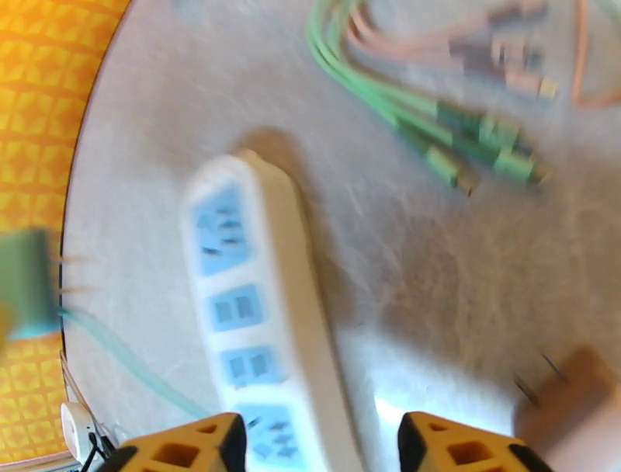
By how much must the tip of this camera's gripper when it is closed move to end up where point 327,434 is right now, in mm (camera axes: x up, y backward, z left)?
(-23, -25, 0)

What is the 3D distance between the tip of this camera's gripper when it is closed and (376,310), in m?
0.050

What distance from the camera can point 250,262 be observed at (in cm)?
12.3

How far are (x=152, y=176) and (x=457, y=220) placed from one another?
8.10 inches

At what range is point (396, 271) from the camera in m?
0.123

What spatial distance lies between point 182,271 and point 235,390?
9.3 cm

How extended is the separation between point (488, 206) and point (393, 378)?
0.077m

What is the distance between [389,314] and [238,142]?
0.117 metres

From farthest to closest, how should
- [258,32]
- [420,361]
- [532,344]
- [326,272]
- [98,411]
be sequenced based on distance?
1. [98,411]
2. [258,32]
3. [326,272]
4. [420,361]
5. [532,344]

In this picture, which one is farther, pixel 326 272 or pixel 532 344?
pixel 326 272

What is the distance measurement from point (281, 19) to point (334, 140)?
0.307ft

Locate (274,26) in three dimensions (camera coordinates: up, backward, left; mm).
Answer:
(132, -154, 27)

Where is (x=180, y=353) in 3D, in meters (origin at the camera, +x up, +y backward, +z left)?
(-0.067, -0.197, 0.094)

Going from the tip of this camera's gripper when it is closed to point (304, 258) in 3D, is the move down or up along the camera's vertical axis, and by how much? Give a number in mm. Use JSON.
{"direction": "up", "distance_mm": 47}

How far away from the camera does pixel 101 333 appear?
0.280m

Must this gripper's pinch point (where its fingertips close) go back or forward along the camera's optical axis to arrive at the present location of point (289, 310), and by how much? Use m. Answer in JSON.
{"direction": "forward", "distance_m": 0.028}

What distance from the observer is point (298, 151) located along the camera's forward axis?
14.6 cm

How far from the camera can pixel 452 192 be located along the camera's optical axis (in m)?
0.111

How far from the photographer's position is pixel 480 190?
0.348 feet

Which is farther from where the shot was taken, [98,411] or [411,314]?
[98,411]

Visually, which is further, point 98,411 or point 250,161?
point 98,411

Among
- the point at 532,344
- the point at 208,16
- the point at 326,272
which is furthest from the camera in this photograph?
the point at 208,16

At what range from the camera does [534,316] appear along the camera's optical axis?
0.096 meters

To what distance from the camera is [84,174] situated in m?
0.310

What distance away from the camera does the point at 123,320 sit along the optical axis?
0.244 meters

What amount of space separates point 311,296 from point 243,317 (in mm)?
29

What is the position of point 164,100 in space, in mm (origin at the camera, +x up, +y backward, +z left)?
(118, -210, 121)
